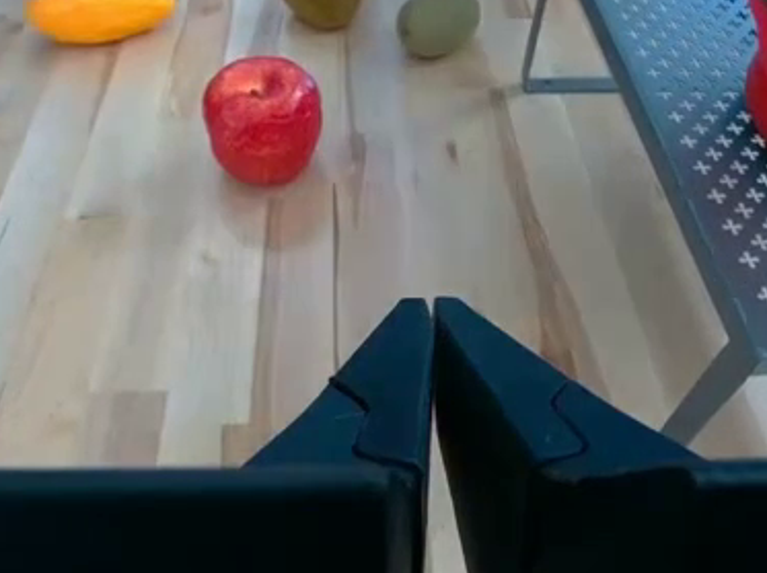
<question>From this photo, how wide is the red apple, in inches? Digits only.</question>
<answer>2.8</answer>
